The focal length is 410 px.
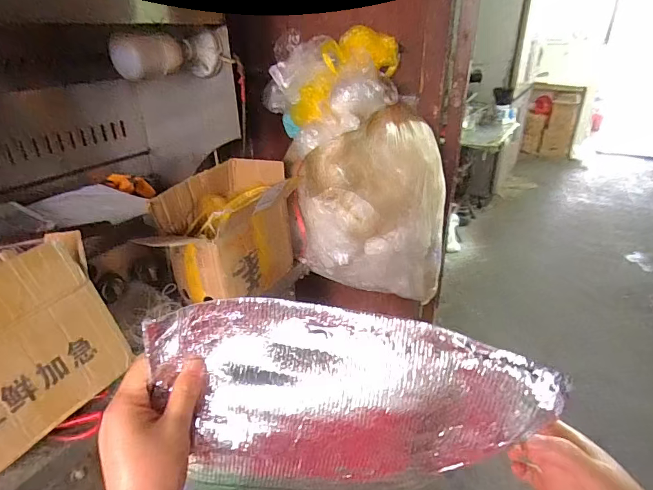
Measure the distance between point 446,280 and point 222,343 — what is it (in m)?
2.468

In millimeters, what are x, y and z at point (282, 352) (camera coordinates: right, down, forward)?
(-31, 76, 286)

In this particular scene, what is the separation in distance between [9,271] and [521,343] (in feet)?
7.020

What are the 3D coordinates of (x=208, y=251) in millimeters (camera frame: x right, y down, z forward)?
(-219, 13, 760)

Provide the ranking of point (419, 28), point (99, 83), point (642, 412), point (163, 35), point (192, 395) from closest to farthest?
point (192, 395) → point (163, 35) → point (419, 28) → point (99, 83) → point (642, 412)

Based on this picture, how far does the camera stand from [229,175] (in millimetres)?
943

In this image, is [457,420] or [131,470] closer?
[131,470]

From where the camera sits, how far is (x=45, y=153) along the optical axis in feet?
3.084

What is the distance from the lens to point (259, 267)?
854mm

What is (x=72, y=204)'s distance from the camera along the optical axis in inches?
35.63

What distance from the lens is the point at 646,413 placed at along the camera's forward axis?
1647 mm

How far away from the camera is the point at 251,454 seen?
28.3 centimetres

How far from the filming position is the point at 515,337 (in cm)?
212.1

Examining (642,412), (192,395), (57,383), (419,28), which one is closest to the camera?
(192,395)

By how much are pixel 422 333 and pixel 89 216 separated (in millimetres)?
832

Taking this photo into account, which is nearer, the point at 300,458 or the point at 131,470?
the point at 131,470

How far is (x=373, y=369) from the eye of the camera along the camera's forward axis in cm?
28.1

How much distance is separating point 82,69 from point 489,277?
7.394ft

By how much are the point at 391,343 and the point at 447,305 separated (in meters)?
2.027

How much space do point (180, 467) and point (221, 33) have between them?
864 mm

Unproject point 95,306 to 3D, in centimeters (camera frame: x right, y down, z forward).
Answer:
(-34.5, 9.2, 61.0)

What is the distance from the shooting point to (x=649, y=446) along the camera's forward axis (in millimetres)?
1532

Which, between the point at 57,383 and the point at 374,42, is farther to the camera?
the point at 374,42
